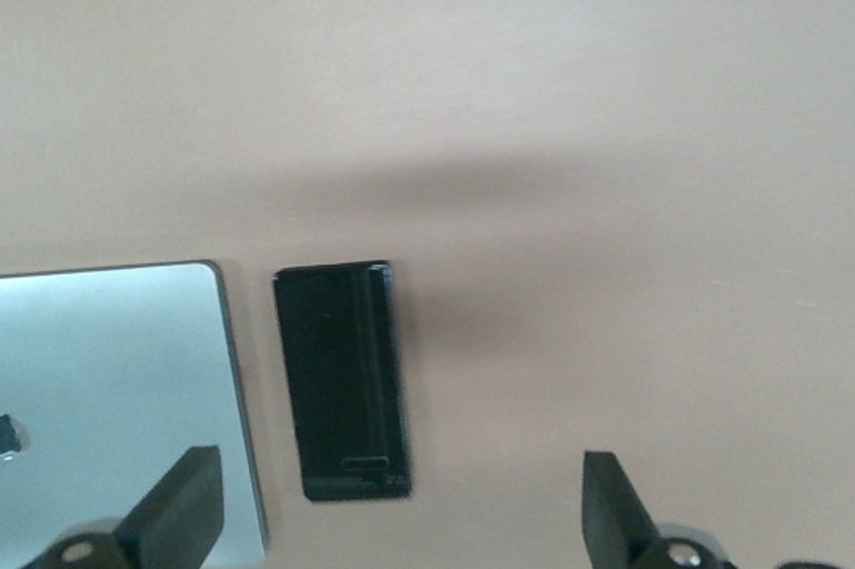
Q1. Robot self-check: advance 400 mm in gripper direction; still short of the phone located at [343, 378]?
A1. No

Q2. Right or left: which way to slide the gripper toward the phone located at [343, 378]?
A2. Left

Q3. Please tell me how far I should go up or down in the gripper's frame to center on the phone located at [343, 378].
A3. Down 50 mm

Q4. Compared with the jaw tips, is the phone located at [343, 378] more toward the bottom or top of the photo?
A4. Top

